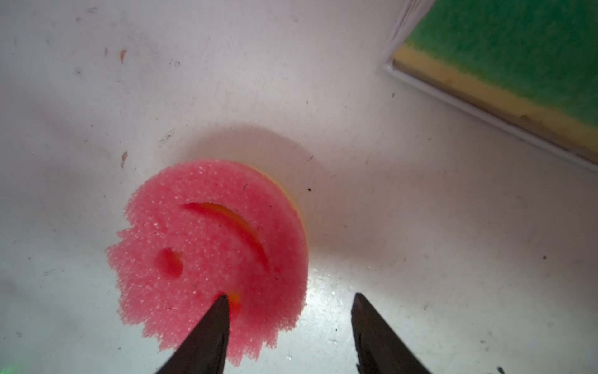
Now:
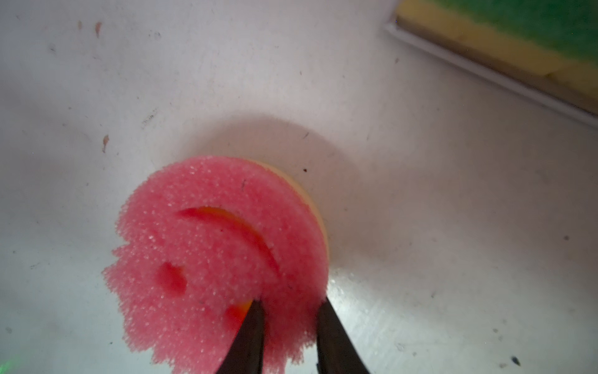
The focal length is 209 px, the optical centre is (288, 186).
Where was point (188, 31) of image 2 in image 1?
[206, 62]
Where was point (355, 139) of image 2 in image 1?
[355, 163]
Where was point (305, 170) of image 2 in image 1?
[309, 189]
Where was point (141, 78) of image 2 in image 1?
[161, 101]
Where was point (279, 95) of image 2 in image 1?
[287, 121]
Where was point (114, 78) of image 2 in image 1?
[135, 100]
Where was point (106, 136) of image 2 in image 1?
[125, 153]
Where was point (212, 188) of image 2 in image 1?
moved
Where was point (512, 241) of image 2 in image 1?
[496, 259]
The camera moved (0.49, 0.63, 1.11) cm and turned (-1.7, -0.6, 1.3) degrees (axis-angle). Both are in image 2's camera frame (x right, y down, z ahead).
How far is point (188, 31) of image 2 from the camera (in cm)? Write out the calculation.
In image 1: (206, 62)
Lens distortion: small, but non-square pixels can throw off triangulation
Depth by eye ≈ 11.9 cm
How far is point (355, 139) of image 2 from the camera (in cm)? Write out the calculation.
In image 1: (355, 163)
Lens distortion: small
Without the rotation = (355, 163) rotated by (1.7, 0.6, -1.3) degrees = (357, 155)
Parallax in y = 155 - 139 = 16 px
Pixels from centre = 155 - 186 = -31 px
Depth = (focal length · move down - pixels from centre · move ahead) / parallax = (209 · 0.63 - (-31) · 1.11) / 16 = (131.67 - (-34.41)) / 16 = 166.08 / 16 = 10.4 cm
